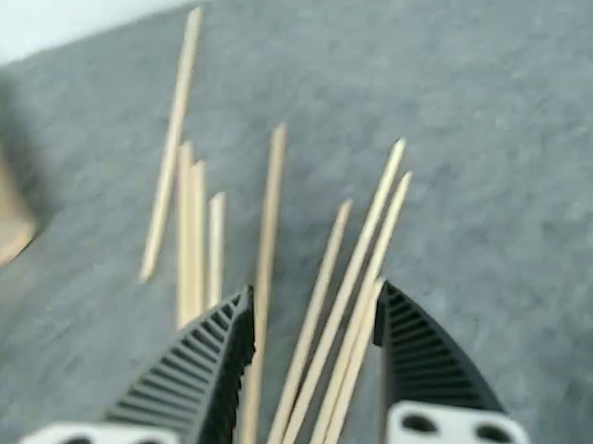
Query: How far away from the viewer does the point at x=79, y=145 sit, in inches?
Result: 8.3
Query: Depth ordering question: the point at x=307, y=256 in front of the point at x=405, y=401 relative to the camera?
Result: no
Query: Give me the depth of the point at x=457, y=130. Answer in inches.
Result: 9.0
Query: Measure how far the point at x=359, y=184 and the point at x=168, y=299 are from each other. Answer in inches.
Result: 4.1
